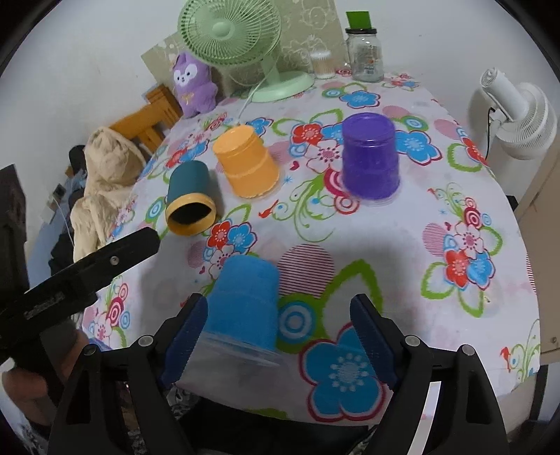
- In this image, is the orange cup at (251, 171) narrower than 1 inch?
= No.
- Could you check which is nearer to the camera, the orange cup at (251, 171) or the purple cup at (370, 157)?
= purple cup
